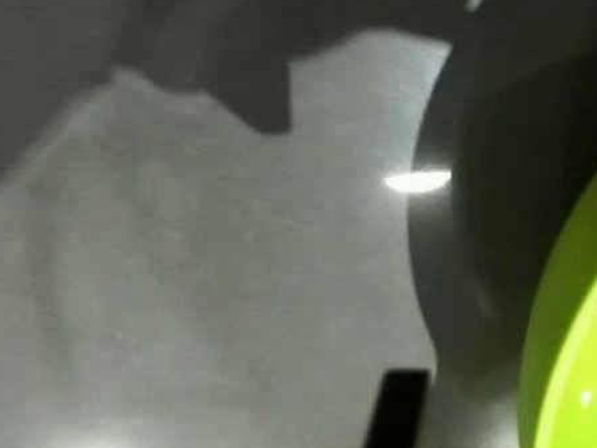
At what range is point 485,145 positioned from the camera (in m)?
0.259

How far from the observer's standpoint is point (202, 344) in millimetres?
283

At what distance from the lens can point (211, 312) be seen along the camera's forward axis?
11.01 inches

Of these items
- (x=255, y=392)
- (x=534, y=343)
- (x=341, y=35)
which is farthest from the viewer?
(x=255, y=392)

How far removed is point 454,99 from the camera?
25.5cm

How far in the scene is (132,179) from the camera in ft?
0.877

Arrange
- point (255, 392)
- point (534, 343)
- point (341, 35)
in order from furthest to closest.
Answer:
point (255, 392) → point (341, 35) → point (534, 343)

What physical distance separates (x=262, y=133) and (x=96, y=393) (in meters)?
0.089

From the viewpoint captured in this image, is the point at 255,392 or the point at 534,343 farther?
the point at 255,392

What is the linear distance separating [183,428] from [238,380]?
0.022 metres

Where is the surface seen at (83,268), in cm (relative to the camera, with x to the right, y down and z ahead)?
(-5.5, 1.2, 27.6)

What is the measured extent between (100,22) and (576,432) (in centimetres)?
15.8

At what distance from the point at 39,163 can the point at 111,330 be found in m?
0.048

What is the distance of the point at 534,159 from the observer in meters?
0.259

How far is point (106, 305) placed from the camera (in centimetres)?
28.0

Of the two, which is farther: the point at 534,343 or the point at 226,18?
the point at 226,18

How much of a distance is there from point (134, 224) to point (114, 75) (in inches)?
1.51

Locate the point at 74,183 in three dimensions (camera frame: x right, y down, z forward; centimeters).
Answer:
(-5.5, -0.9, 26.9)

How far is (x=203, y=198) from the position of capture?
0.880 feet

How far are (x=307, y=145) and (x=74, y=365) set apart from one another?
90 millimetres

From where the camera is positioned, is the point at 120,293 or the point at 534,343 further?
the point at 120,293

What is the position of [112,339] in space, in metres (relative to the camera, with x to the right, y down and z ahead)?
(-0.049, 0.032, 0.283)

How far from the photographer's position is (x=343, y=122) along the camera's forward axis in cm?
25.9
